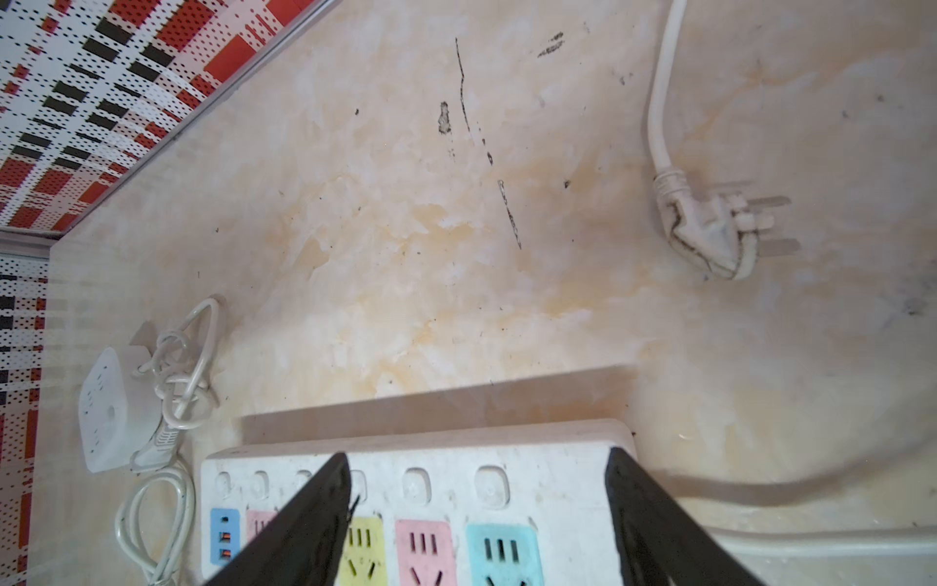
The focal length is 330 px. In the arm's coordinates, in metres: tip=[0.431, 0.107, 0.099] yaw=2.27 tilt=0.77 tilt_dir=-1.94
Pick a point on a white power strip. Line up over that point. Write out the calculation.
White power strip: pixel (479, 505)
Spot straight below the gripper: (526, 435)
Offset right in the image ~ -0.023 m
Offset up in the image ~ -0.030 m
Image right, in the arm's axes = (cos(yaw), sin(yaw)) = (cos(2.27), sin(2.27)) = (-0.644, 0.765)
Image up, in the arm's axes = (-sin(yaw), cos(yaw)) = (-0.765, -0.644)
Move = offset right * image right + offset up * image up = -0.023 * (-0.644, 0.765) + (-0.030) * (-0.765, -0.644) = (0.038, 0.002) m
Target = tip + move = (0.431, 0.107) + (0.038, 0.002) = (0.469, 0.109) m
Length of the move = sqrt(0.038**2 + 0.002**2) = 0.038 m
Already lined up (within 0.02 m)? 0.038 >= 0.02, so no
